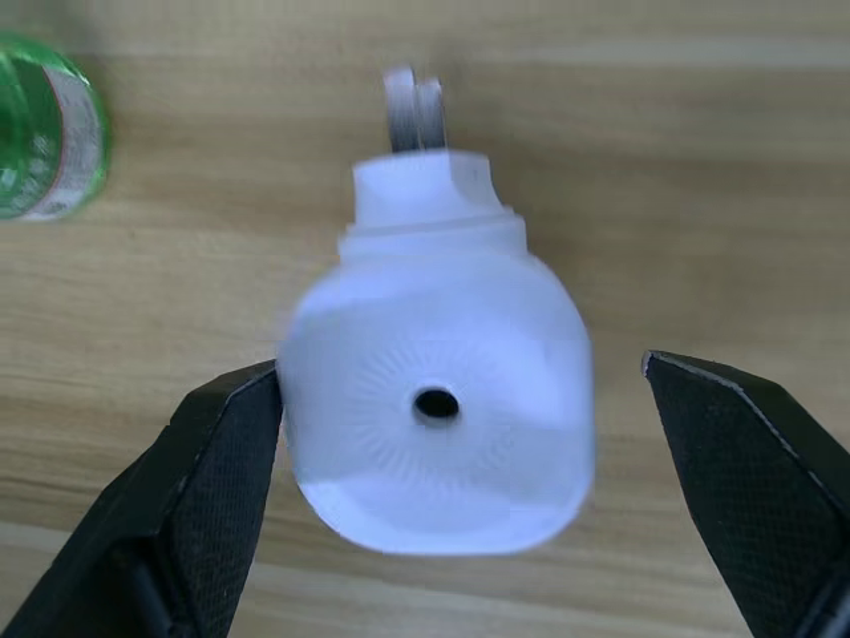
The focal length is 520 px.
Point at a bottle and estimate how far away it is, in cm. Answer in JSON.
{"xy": [55, 132], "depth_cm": 11.3}
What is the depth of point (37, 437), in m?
0.157
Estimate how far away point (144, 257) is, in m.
0.137
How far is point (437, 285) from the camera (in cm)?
8.3
